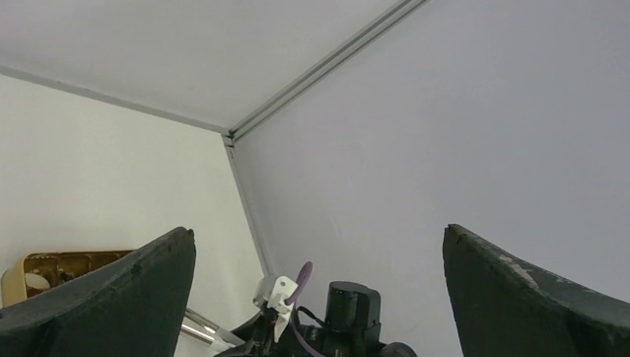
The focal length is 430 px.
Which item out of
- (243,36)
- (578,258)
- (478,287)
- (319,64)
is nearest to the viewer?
(478,287)

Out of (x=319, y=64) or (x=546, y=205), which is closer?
(x=546, y=205)

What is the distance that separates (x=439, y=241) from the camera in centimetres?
83.8

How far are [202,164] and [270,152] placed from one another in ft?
0.627

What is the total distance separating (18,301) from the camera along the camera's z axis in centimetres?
52.1

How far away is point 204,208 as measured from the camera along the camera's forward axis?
2.984ft

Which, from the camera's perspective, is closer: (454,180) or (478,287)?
(478,287)

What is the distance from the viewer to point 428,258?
84.8 cm

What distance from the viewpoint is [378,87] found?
0.951 m

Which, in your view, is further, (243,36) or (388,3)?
(388,3)

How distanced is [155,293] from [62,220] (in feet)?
2.110

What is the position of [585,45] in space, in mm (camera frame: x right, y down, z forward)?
(475, -233, 734)

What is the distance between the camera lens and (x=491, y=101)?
2.666ft

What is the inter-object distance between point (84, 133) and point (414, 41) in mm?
679

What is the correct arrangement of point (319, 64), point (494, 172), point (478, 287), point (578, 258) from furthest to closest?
point (319, 64) → point (494, 172) → point (578, 258) → point (478, 287)

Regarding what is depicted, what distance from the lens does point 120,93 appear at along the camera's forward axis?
87.4cm

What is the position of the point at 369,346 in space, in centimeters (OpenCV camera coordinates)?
(7.1, 22.0, 55.2)

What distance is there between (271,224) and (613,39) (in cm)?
79.8

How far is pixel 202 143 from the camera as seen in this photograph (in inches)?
39.67

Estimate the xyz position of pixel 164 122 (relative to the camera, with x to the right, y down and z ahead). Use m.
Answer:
(-0.331, -0.122, 0.941)

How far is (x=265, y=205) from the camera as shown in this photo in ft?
3.572

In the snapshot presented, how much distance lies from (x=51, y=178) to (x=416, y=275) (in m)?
0.676

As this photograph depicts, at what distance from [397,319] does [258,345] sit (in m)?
0.399
